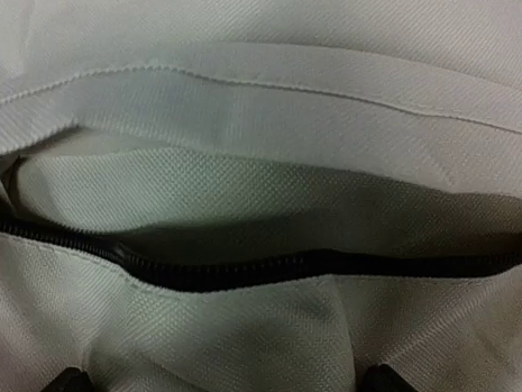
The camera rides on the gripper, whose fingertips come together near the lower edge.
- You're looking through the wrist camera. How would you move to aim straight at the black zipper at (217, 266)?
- left by 0.5 cm; up by 3.4 cm
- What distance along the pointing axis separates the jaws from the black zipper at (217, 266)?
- 0.9 cm
